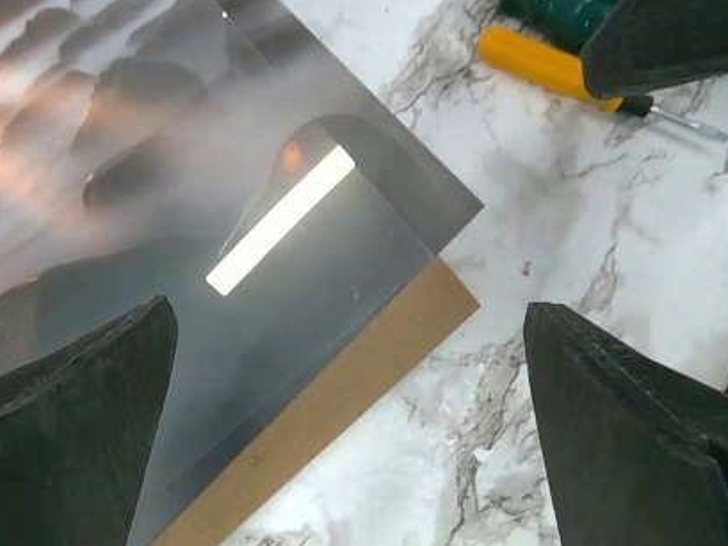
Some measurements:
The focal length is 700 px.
Can you tell me which is farther away, the point at (260, 530) or the point at (625, 201)? Answer: The point at (625, 201).
Can you tell me which is farther away, the point at (159, 244) or the point at (703, 155)? Answer: The point at (703, 155).
Can you tell me which is farther away, the point at (607, 77) or the point at (70, 164)? Answer: The point at (70, 164).
Estimate depth: the point at (72, 413). Roughly is fine. Answer: 102 mm.
Could you tell me how far apart the point at (703, 155) and the point at (607, 77) really are? Roughly is fine. Answer: 194 mm.
Measure how far the point at (625, 201) and the point at (70, 164) are from each other. Roughly is fine. Answer: 248 mm.
